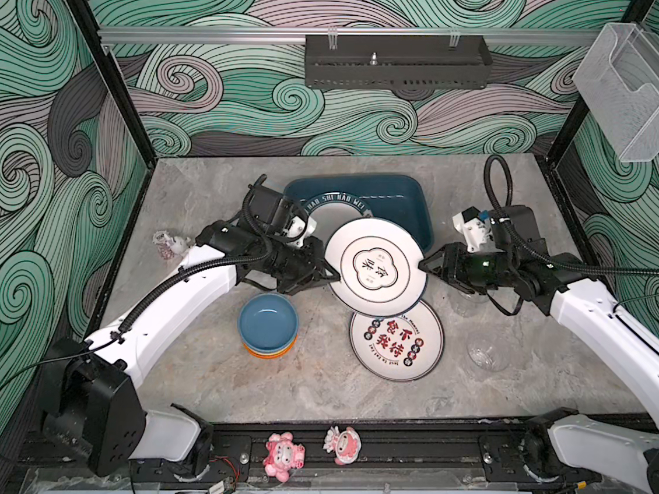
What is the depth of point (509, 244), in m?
0.645
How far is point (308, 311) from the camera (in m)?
0.938
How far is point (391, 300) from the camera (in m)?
0.764
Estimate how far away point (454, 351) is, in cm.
88.4
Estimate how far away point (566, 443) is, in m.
0.613
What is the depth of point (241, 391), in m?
0.827
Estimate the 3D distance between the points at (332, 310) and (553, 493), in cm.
50.1
